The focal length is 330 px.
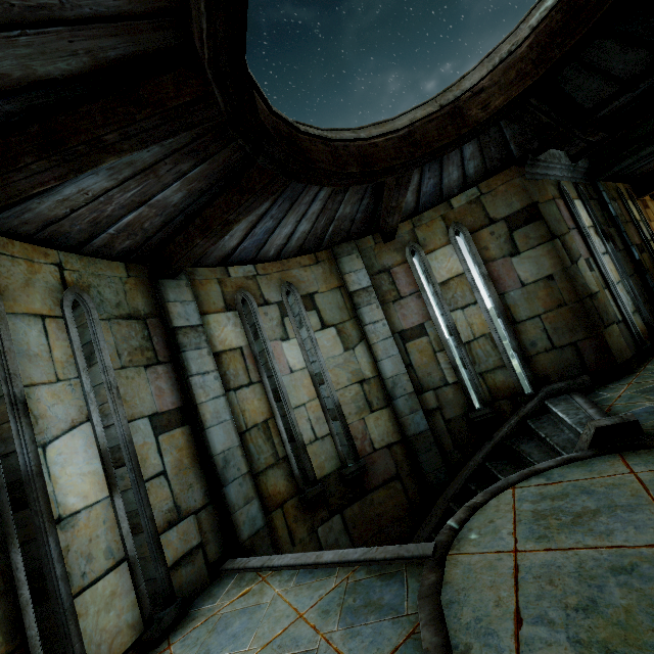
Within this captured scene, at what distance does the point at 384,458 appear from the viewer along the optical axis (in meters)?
6.02

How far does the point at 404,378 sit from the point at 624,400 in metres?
3.19

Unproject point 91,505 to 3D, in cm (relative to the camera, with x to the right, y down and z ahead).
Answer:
(-219, 166, 304)

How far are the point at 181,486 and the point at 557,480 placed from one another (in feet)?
13.6

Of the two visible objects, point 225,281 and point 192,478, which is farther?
point 225,281

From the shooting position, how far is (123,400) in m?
3.73

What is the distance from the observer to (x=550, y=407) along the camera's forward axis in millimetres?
5316

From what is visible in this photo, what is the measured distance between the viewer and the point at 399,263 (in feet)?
22.0

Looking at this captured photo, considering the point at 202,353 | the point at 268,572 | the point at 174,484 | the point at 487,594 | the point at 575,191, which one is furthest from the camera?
the point at 575,191

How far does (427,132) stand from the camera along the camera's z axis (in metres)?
3.97

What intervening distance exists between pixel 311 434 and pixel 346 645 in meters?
3.38

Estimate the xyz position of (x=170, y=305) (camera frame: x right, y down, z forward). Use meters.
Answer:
(-2.22, -0.31, 4.63)

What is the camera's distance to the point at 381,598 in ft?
8.50

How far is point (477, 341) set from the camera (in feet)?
20.7

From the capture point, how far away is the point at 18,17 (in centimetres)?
176

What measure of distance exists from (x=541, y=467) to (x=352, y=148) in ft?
13.8

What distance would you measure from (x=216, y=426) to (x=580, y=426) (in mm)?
4760

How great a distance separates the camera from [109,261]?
14.0 feet

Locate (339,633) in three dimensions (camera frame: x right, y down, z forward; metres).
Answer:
(0.09, 2.25, 2.40)

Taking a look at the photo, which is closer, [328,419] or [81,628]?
[81,628]

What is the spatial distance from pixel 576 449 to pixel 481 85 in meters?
4.32

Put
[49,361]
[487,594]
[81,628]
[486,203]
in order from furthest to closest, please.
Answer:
[486,203] → [49,361] → [81,628] → [487,594]

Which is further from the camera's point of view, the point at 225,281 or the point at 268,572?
the point at 225,281
